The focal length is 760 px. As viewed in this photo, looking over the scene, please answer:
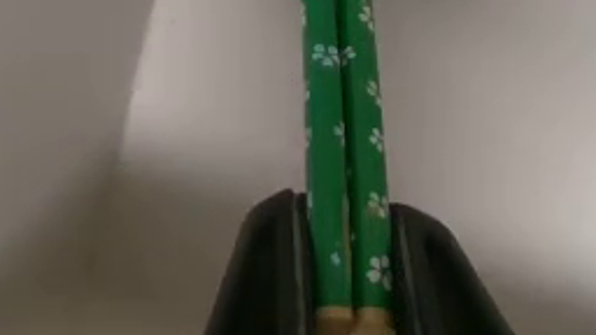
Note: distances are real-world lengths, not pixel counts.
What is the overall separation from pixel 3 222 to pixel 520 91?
23.2cm

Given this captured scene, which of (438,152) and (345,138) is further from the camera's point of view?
(438,152)

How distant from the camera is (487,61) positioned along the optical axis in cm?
35.9

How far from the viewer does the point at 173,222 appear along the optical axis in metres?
0.360

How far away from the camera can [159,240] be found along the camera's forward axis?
36.0cm

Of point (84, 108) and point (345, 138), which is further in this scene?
point (84, 108)

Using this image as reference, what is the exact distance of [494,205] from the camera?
0.356 m

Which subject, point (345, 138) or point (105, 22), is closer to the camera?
point (345, 138)

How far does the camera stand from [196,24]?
1.174 feet

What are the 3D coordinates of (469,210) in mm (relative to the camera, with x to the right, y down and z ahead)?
(80, 21, 356)

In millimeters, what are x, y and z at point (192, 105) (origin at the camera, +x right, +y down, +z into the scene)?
(-49, -28, 359)

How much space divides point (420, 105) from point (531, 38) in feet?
0.193

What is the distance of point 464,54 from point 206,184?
134 mm

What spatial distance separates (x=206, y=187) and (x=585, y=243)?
17.8 cm

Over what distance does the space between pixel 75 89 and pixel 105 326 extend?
97mm

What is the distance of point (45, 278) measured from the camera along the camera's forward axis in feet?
1.024

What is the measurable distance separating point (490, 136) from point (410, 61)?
50mm

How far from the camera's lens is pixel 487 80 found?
359 mm

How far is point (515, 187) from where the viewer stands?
0.356 meters

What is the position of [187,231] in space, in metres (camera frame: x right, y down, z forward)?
(-0.052, 0.031, 0.359)

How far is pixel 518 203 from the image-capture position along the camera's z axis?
1.165 ft
